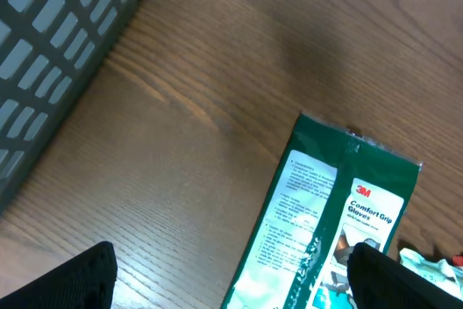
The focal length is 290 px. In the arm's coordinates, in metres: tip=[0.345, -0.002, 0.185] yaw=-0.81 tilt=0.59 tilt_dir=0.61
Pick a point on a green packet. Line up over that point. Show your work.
Green packet: at (339, 192)
Spot straight below the gripper: (210, 215)
Offset right in the picture ≈ 0.128 m
Offset up in the picture ≈ 0.024 m
Picture right, in the arm's axes = (cos(yaw), sin(yaw)) = (cos(-0.81), sin(-0.81)) = (0.689, -0.724)
Picture up, in the arm's axes = (-sin(yaw), cos(yaw)) = (0.724, 0.689)
Move = offset right × picture right + offset up × picture up = 0.128 × (0.689, -0.724) + 0.024 × (0.724, 0.689) = (0.106, -0.076) m
Target = tip + move = (0.345, -0.002) + (0.106, -0.076) = (0.451, -0.078) m
Distance to move = √(0.106² + (-0.076)²) = 0.130 m
Already lined up (within 0.02 m)? 0.130 ≥ 0.02, so no
